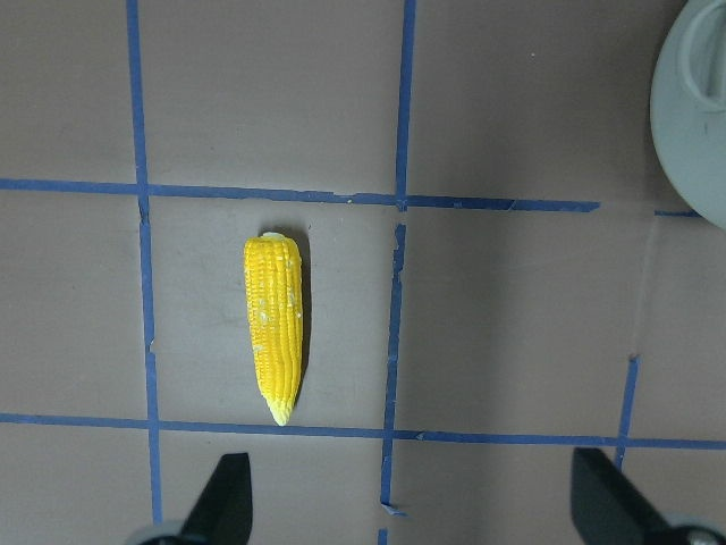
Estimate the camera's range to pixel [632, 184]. Approximately 48.3 cm.
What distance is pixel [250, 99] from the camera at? Approximately 46.9 cm.
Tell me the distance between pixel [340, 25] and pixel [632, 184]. Approximately 29.9 cm.
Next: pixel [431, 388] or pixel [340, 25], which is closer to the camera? Pixel [340, 25].
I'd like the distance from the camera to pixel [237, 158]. Approximately 48.1 cm.
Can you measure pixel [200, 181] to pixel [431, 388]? Approximately 30.2 cm.
